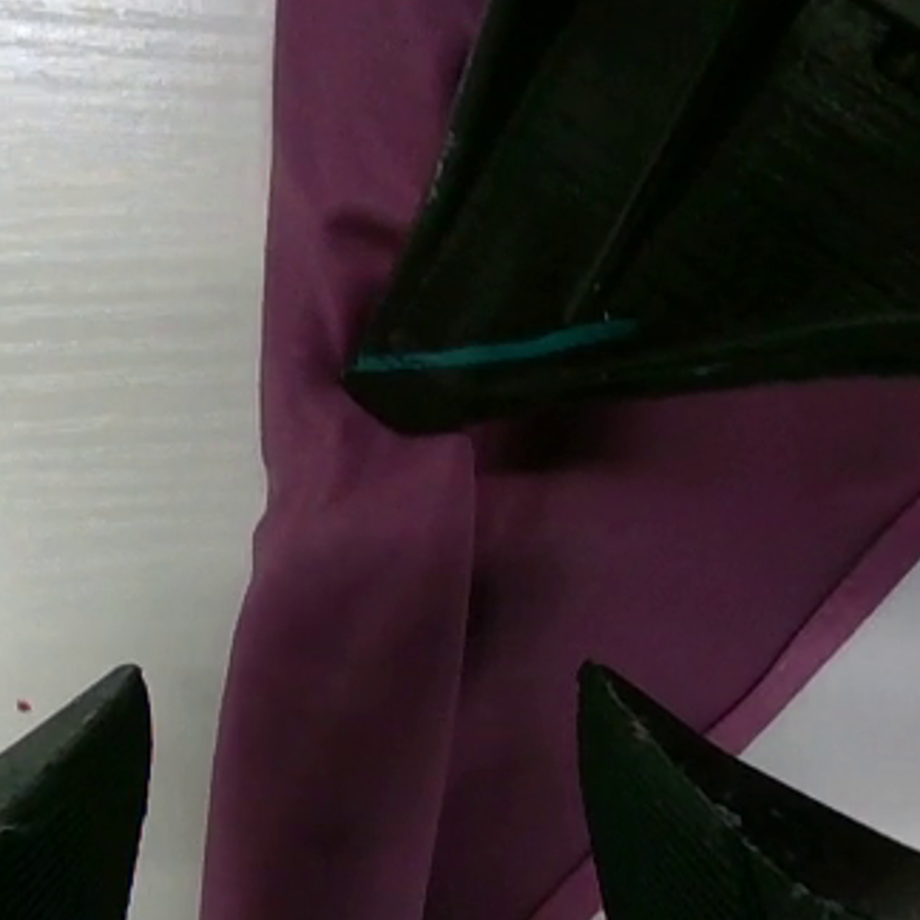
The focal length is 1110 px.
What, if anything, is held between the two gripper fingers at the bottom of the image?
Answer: Nothing appears to be gripped.
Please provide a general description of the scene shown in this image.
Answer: A piece of purple fabric with a folded edge lies on a pale surface. A dark object with a teal mark near its tip extends over the fabric from the upper right. Two dark gripper fingers are visible at the lower edge of the view.
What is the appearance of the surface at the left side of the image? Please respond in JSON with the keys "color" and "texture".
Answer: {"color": "off-white", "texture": "faint horizontal streaks"}
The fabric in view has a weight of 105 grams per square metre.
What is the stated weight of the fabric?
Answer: 105 grams per square metre
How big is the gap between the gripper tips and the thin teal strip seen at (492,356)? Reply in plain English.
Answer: Around 0.047m to the thin teal strip seen at (492,356).
